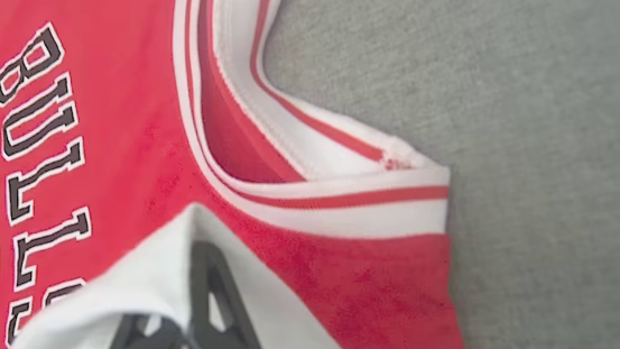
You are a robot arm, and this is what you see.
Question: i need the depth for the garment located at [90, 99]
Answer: 242 mm from the camera.

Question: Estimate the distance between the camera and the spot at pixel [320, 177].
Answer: The spot at pixel [320, 177] sits about 174 mm away.

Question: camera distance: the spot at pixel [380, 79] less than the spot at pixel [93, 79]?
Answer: yes

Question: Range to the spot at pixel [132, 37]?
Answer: Roughly 229 mm from the viewpoint.

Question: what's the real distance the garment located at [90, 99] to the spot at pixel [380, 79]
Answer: My estimate is 136 mm.

